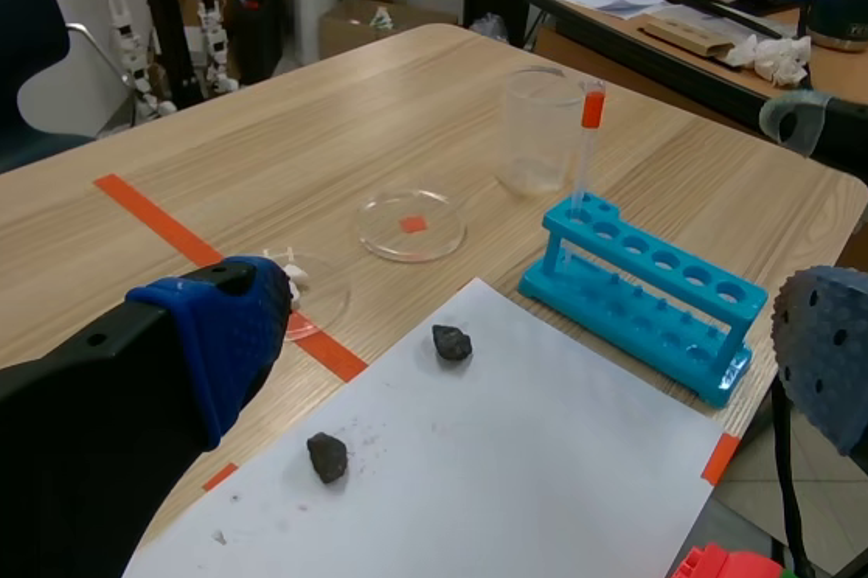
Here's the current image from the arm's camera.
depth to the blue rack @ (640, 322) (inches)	16.9
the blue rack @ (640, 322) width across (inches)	3.0
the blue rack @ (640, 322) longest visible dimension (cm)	15.9
